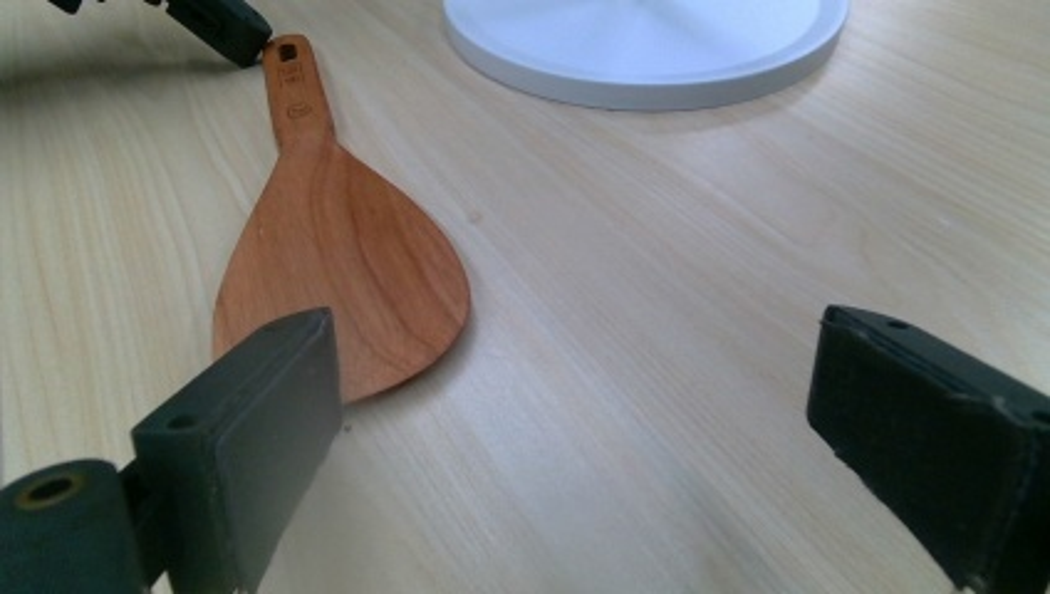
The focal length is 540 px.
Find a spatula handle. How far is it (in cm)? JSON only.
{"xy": [300, 115], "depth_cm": 22.8}
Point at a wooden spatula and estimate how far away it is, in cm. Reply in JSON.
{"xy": [345, 251], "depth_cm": 17.8}
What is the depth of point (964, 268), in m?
0.171
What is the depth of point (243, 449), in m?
0.064
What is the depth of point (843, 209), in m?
0.190
